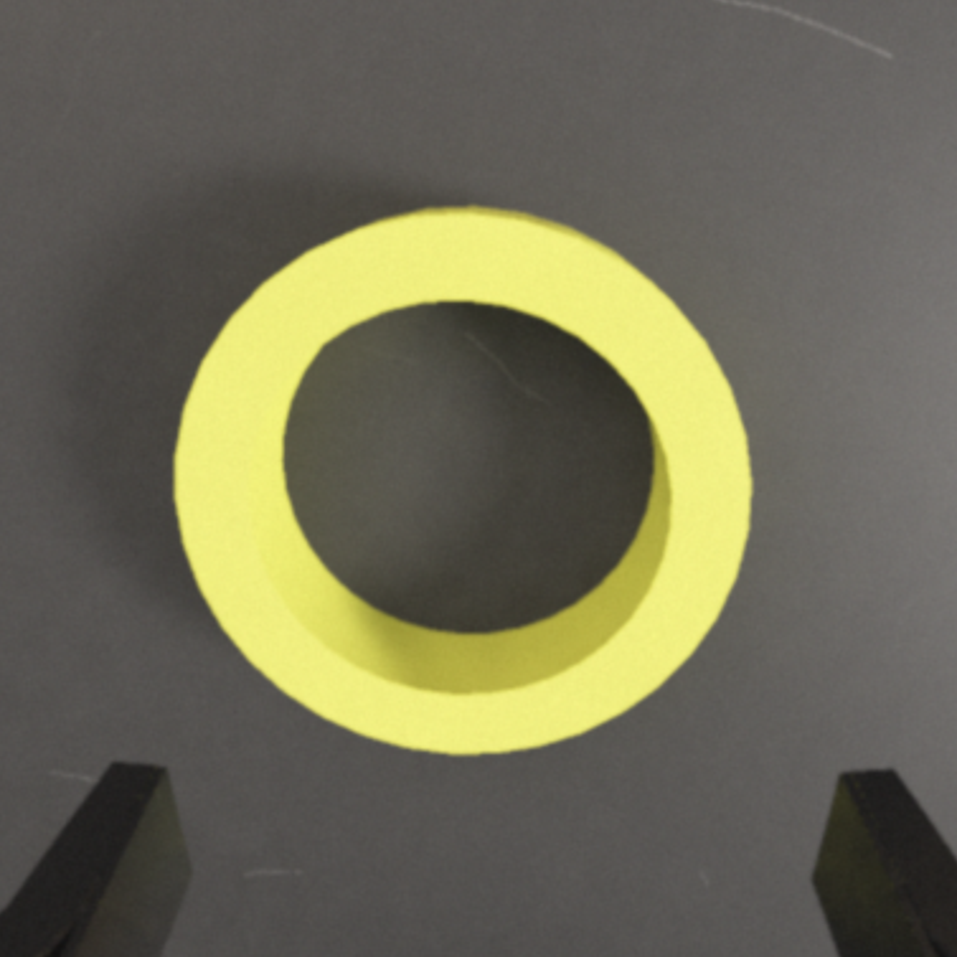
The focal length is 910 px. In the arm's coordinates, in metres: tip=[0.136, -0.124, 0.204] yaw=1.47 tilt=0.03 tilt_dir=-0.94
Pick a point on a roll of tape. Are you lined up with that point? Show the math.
Roll of tape: at (402, 658)
Where the gripper would land: (516, 455)
Error right in the image ≈ -0.022 m
Error up in the image ≈ -0.039 m
Image right, in the arm's axes = (cos(yaw), sin(yaw)) = (cos(1.47), sin(1.47)) = (0.101, 0.995)
Image up, in the arm's axes = (-sin(yaw), cos(yaw)) = (-0.995, 0.101)
Move = error right * image right + error up * image up = -0.022 * (0.101, 0.995) + (-0.039) * (-0.995, 0.101) = (0.037, -0.026) m
New position = tip + move = (0.136, -0.124) + (0.037, -0.026) = (0.173, -0.150) m
Length of the move = sqrt(0.037^2 + (-0.026)^2) = 0.045 m
Lined up (within 0.02 m)? 0.045 >= 0.02, so no
